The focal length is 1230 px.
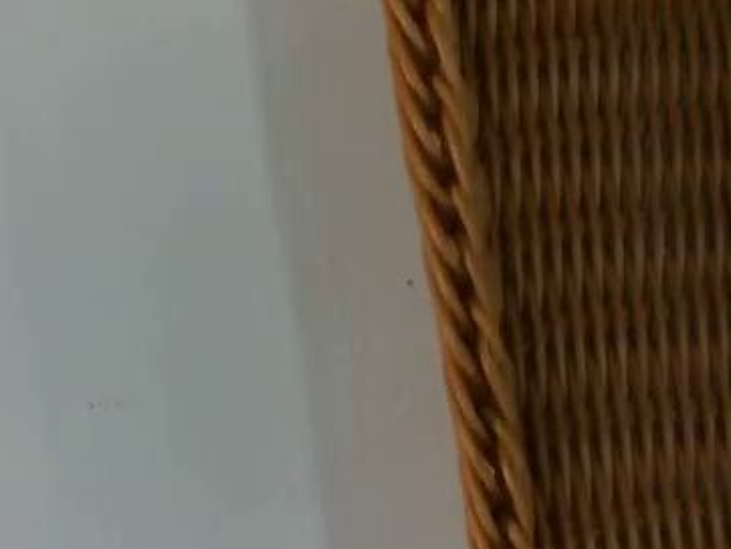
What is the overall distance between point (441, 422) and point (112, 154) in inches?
4.32

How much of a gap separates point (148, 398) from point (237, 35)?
0.100 meters

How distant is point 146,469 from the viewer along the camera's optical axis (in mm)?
306

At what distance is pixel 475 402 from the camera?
0.265m

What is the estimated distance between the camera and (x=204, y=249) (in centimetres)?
32.1

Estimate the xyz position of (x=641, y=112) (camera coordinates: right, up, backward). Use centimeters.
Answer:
(7.4, 4.3, -33.8)

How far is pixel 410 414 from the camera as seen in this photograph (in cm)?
31.9

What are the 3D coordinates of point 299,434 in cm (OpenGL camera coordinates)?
(-1.7, -4.1, -31.4)

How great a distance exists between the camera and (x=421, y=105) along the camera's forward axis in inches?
10.95

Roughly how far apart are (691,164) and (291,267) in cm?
10.9

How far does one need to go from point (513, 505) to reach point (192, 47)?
15.2 centimetres

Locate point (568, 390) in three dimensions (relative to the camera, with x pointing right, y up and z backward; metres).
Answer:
(0.053, -0.030, -0.320)

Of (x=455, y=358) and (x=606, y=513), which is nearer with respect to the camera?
(x=455, y=358)

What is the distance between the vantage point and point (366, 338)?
0.322m

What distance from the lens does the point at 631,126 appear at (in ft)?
1.096

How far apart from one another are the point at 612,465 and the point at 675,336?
3.8cm

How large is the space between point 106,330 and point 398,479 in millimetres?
84

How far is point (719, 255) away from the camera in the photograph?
0.328 meters

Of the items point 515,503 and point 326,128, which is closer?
point 515,503

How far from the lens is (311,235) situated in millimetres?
326
